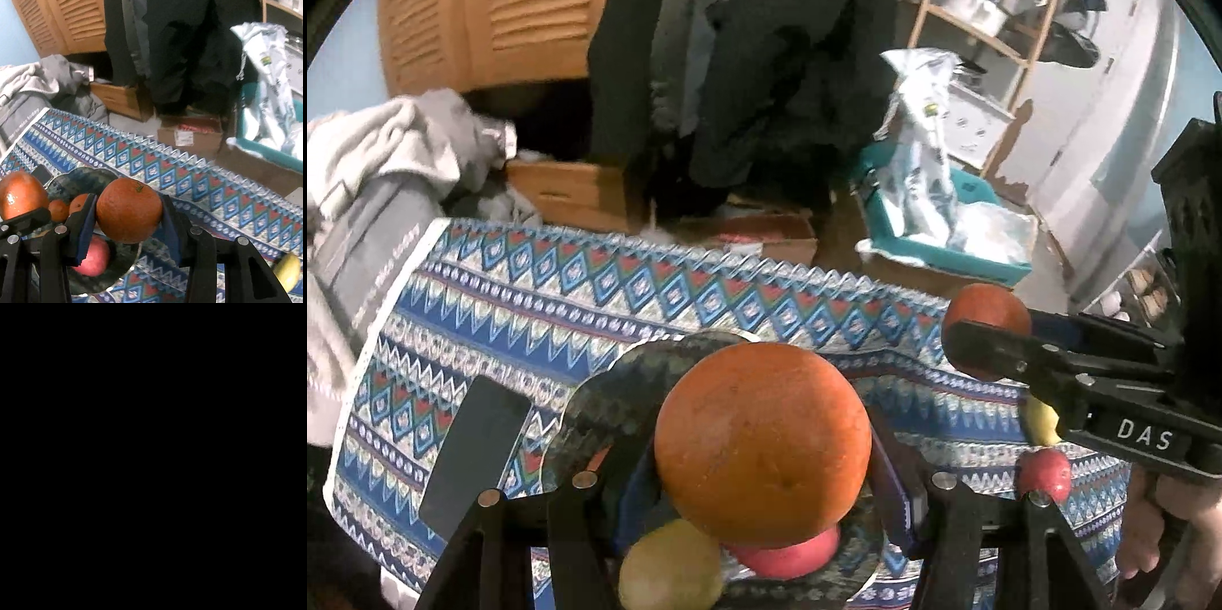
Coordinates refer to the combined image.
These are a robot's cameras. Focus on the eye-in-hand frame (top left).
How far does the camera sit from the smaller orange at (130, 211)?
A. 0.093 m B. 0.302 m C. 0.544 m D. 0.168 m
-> A
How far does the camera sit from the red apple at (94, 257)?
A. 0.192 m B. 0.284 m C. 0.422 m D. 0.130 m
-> A
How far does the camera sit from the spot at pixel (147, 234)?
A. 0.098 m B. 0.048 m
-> A
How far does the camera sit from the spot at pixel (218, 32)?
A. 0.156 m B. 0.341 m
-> B
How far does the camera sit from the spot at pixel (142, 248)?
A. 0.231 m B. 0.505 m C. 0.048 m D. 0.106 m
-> A
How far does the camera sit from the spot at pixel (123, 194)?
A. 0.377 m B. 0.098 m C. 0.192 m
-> B
